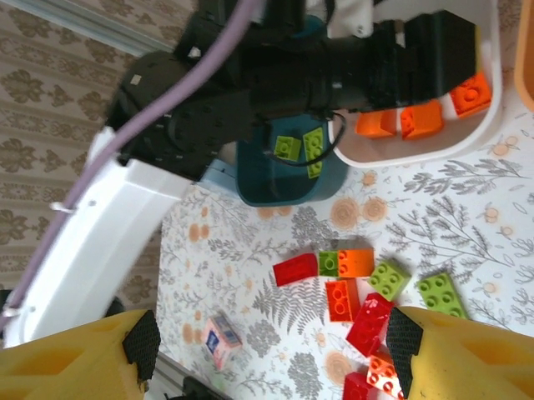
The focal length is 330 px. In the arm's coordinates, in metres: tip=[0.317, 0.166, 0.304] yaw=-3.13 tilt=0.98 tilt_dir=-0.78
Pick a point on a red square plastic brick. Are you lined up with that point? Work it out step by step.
Red square plastic brick: at (365, 335)
Going straight down, the gripper lands at: (502, 279)
Gap right in the image ≈ -0.131 m
Gap up in the image ≈ -0.061 m
Image right, in the arm's axes = (cos(yaw), sin(yaw)) = (cos(-3.13), sin(-3.13)) = (-1.000, -0.012)
Image up, in the arm's axes = (-sin(yaw), cos(yaw)) = (0.012, -1.000)
Move = gap right × image right + gap up × image up = -0.131 × (-1.000, -0.012) + (-0.061) × (0.012, -1.000) = (0.130, 0.063) m
Goal = tip + move = (0.317, 0.166) + (0.130, 0.063) = (0.447, 0.229) m
Distance to move = √(0.130² + 0.063²) = 0.144 m
Lined up (within 0.02 m)? 0.144 ≥ 0.02, so no
